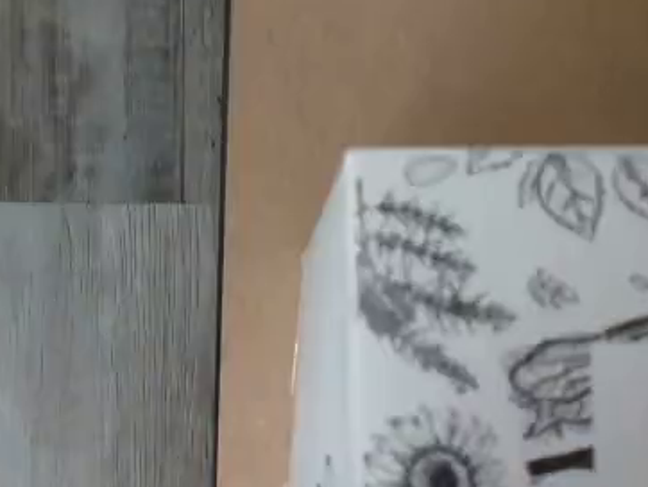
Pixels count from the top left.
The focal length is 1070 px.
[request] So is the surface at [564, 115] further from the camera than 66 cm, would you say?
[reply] No.
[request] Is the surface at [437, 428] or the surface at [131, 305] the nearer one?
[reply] The surface at [437, 428].
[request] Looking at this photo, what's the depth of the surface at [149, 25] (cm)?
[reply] Roughly 37.4 cm.
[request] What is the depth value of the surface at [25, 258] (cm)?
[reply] Roughly 36.5 cm.
